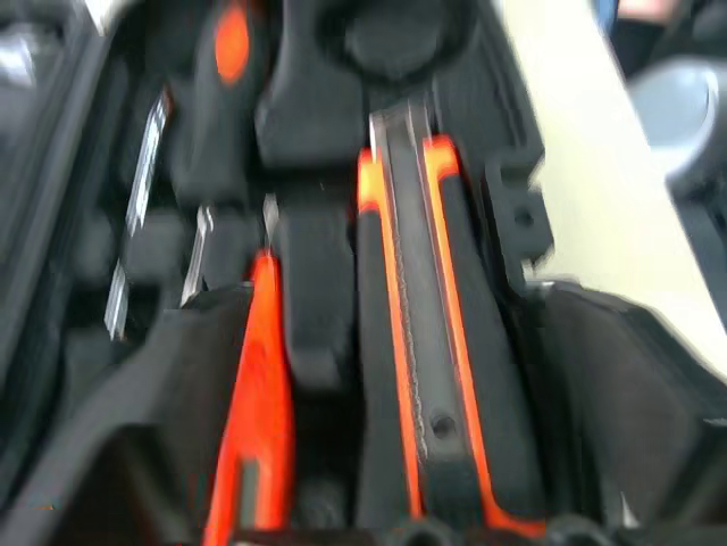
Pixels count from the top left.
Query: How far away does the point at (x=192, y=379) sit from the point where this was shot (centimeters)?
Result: 6.7
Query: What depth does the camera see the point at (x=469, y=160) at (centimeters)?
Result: 12.6
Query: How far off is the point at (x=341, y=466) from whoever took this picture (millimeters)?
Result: 104
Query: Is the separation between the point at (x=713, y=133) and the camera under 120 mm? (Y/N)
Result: N
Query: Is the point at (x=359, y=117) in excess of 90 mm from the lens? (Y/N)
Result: Y
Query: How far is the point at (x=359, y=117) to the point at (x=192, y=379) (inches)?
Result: 4.0
